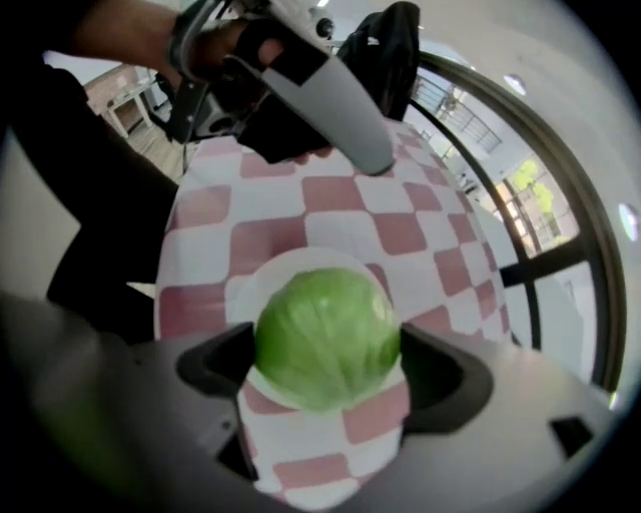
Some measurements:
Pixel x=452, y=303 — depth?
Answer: Looks like 17.2 centimeters.
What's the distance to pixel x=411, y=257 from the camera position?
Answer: About 18.4 centimeters from the camera.
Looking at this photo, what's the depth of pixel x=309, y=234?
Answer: Pixel x=309, y=234 sits about 17.1 centimeters away.
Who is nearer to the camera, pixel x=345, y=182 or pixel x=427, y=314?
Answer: Pixel x=427, y=314 is closest.
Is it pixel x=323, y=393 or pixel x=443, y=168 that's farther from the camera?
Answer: That would be pixel x=443, y=168.
